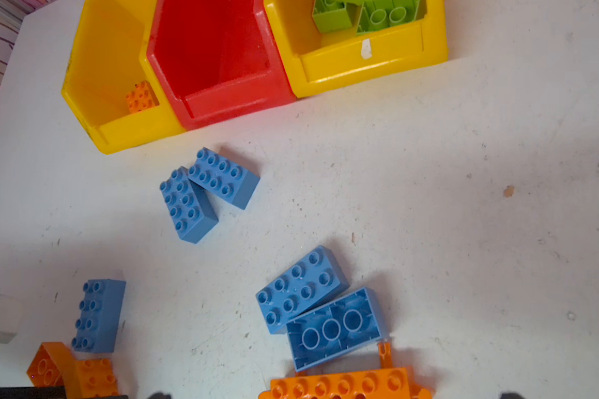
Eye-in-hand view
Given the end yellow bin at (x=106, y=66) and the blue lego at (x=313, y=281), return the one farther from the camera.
the end yellow bin
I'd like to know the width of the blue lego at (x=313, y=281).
3.2 centimeters
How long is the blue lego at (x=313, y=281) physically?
6.6 centimeters
